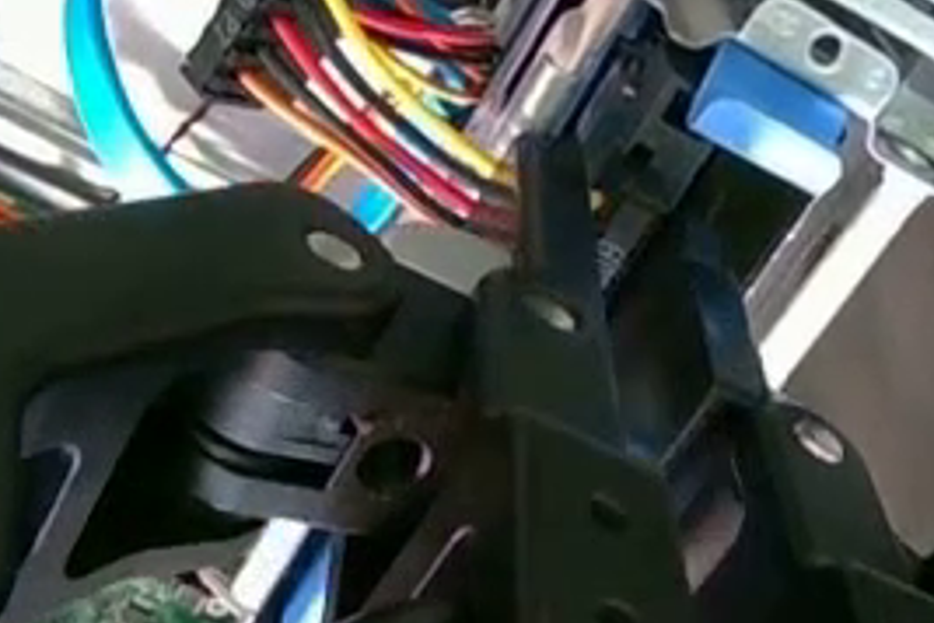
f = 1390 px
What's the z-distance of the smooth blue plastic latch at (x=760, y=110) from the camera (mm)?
142 millimeters
